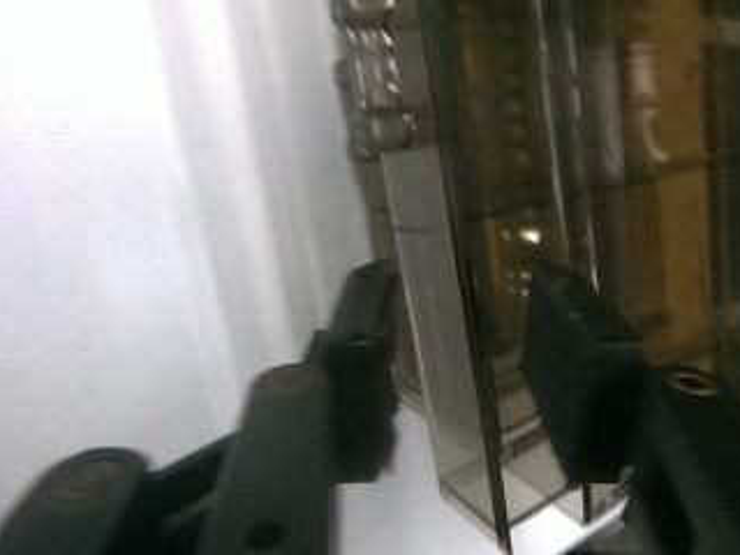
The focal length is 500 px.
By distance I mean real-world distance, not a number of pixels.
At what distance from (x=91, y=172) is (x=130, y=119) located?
0.02m

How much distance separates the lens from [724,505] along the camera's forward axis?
0.158ft

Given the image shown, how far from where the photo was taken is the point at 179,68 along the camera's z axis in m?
0.17

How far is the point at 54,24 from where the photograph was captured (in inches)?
6.17

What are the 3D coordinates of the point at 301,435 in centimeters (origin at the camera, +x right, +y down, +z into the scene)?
(-0.8, 1.9, 6.1)

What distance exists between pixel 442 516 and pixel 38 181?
0.21 metres

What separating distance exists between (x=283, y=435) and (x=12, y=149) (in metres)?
0.14

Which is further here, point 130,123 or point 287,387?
point 130,123

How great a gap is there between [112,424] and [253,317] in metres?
0.06

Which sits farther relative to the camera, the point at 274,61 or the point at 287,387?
the point at 274,61

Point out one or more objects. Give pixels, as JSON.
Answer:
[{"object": "smoky clear drawer box", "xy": [616, 174]}]

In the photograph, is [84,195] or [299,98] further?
[299,98]

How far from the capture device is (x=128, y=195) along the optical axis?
169mm

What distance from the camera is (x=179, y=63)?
0.560ft

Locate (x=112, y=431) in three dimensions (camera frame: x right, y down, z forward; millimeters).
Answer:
(-86, 51, 174)

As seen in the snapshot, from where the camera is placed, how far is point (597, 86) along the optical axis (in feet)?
0.59

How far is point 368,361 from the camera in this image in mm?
77

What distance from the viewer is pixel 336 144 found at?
19.5 cm
